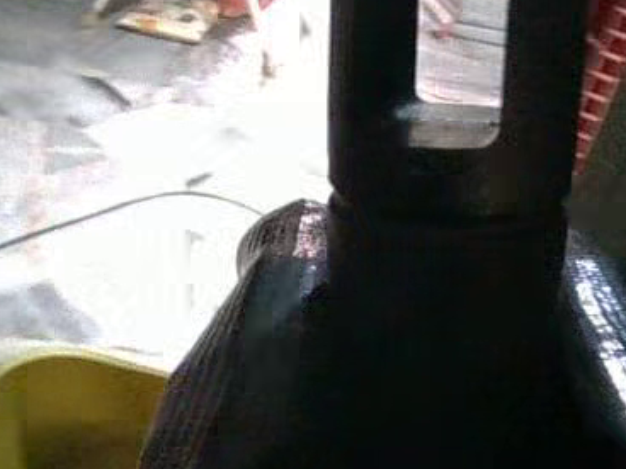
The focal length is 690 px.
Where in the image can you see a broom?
(456, 51)

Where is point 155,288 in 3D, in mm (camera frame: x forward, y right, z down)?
(1275, -281, 94)

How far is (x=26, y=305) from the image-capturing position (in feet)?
3.909

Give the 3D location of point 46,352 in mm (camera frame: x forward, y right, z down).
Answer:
(495, -182, 80)

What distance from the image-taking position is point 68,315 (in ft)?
3.901

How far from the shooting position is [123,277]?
1.282 metres

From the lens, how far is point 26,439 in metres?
0.510

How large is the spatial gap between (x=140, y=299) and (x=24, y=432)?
0.745 meters

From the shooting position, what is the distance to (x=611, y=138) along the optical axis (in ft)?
1.915

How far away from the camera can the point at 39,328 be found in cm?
115.5

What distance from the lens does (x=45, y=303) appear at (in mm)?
1201

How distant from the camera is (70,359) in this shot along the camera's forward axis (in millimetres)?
499
